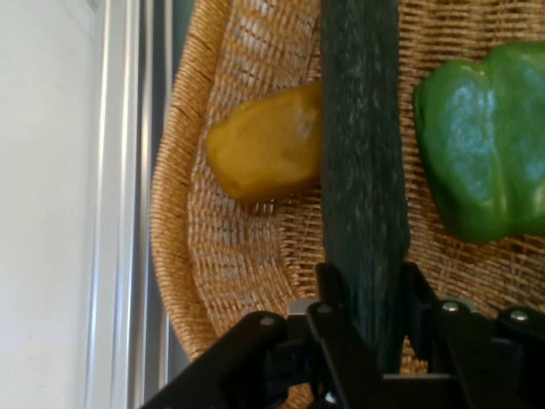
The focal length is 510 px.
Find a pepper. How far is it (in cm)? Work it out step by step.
Location: (485, 136)
Endpoints: (479, 62), (479, 242)
Size in pixels = 242 − 62 = 180 px
Real size ≈ 7.8 cm
Distance = focal length × real size ÷ size in pixels = 510 × 7.8 ÷ 180 = 22.1 cm
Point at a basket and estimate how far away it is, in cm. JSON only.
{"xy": [214, 248], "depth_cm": 31.7}
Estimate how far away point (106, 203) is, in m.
0.479
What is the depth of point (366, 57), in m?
0.182
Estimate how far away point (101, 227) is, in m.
0.474
